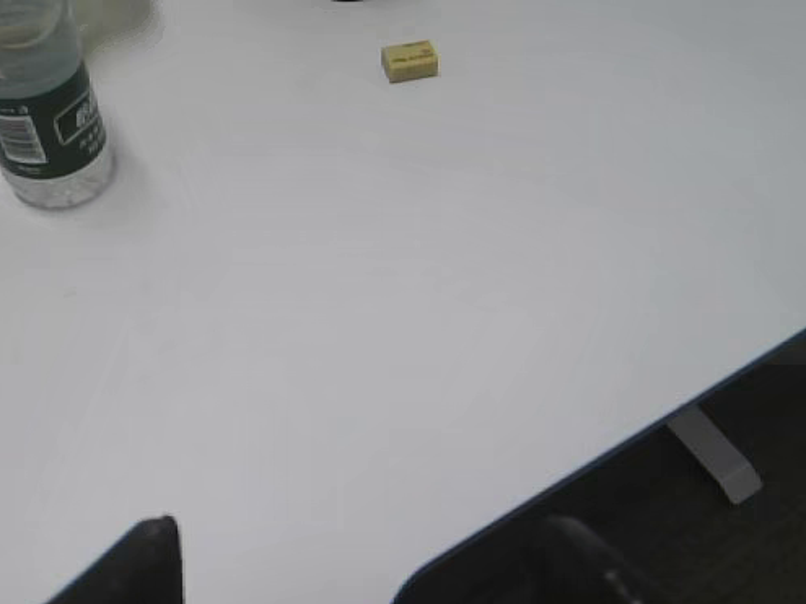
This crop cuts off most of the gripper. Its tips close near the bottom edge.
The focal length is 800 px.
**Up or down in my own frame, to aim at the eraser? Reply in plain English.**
To face the eraser head-on, the arm should shift in its camera frame up.

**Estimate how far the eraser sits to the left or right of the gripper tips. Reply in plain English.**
Relative to the jaws, the side-to-side position of the eraser is 3.9cm to the right.

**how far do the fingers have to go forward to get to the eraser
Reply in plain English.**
The forward offset of the eraser from the gripper's fingertips along the approach axis is 42.9cm.

